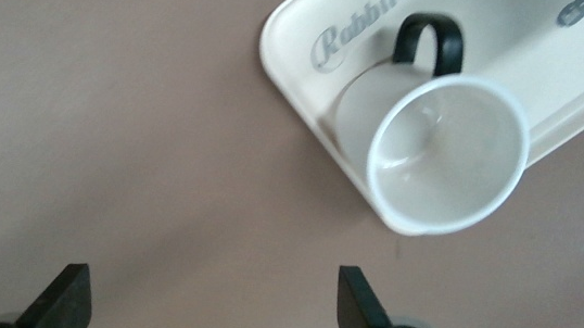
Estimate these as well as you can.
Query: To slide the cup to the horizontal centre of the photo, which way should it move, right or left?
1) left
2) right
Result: 1
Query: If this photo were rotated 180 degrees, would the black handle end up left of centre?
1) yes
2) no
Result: 1
